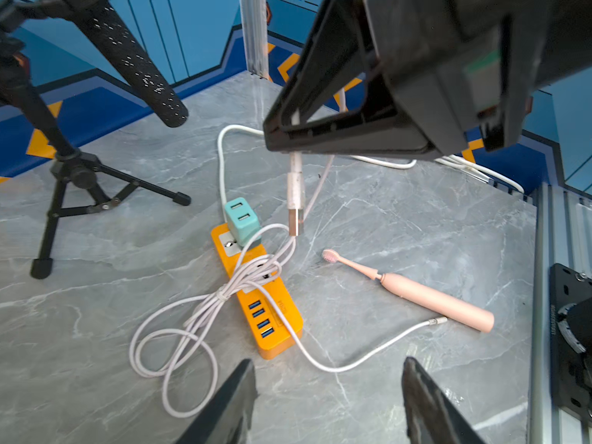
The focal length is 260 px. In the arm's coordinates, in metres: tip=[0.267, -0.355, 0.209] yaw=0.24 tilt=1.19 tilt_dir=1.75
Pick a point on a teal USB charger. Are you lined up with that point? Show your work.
Teal USB charger: at (242, 219)
Going straight down, the gripper lands at: (302, 427)
Error right in the picture ≈ -0.080 m
Error up in the picture ≈ 0.164 m
Picture right, in the arm's axes = (cos(yaw), sin(yaw)) = (cos(0.24), sin(0.24)) = (0.971, 0.238)
Picture up, in the arm's axes = (-sin(yaw), cos(yaw)) = (-0.238, 0.971)
Move = error right × picture right + error up × picture up = -0.080 × (0.971, 0.238) + 0.164 × (-0.238, 0.971) = (-0.117, 0.140) m
New position = tip + move = (0.267, -0.355) + (-0.117, 0.140) = (0.150, -0.215) m
Distance to move = √((-0.117)² + 0.140²) = 0.182 m
Lined up (within 0.02 m)? 0.182 ≥ 0.02, so no
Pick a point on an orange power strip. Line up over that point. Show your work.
Orange power strip: at (273, 337)
Going straight down, the gripper lands at: (302, 427)
Error right in the picture ≈ -0.035 m
Error up in the picture ≈ 0.065 m
Picture right, in the arm's axes = (cos(yaw), sin(yaw)) = (cos(0.24), sin(0.24)) = (0.971, 0.238)
Picture up, in the arm's axes = (-sin(yaw), cos(yaw)) = (-0.238, 0.971)
Move = error right × picture right + error up × picture up = -0.035 × (0.971, 0.238) + 0.065 × (-0.238, 0.971) = (-0.049, 0.055) m
New position = tip + move = (0.267, -0.355) + (-0.049, 0.055) = (0.218, -0.300) m
Distance to move = √((-0.049)² + 0.055²) = 0.074 m
Lined up before the move (within 0.02 m)? 0.074 ≥ 0.02, so no
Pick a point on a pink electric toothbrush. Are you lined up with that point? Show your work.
Pink electric toothbrush: at (454, 308)
Going straight down, the gripper lands at: (302, 427)
Error right in the picture ≈ 0.176 m
Error up in the picture ≈ 0.109 m
Picture right, in the arm's axes = (cos(yaw), sin(yaw)) = (cos(0.24), sin(0.24)) = (0.971, 0.238)
Picture up, in the arm's axes = (-sin(yaw), cos(yaw)) = (-0.238, 0.971)
Move = error right × picture right + error up × picture up = 0.176 × (0.971, 0.238) + 0.109 × (-0.238, 0.971) = (0.145, 0.148) m
New position = tip + move = (0.267, -0.355) + (0.145, 0.148) = (0.412, -0.207) m
Distance to move = √(0.145² + 0.148²) = 0.207 m
Lined up (within 0.02 m)? 0.207 ≥ 0.02, so no
